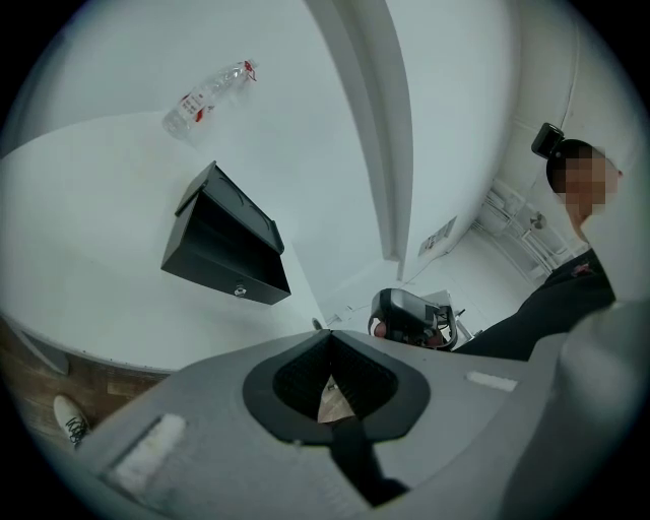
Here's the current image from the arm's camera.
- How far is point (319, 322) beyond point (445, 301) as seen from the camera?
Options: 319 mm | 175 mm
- 319 mm
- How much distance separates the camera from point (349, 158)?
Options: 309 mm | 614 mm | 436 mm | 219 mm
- 614 mm
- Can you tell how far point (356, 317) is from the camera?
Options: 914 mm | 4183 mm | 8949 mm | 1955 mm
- 1955 mm
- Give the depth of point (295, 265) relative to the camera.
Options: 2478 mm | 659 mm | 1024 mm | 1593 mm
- 659 mm
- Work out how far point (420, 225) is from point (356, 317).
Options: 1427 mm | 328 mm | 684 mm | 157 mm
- 1427 mm
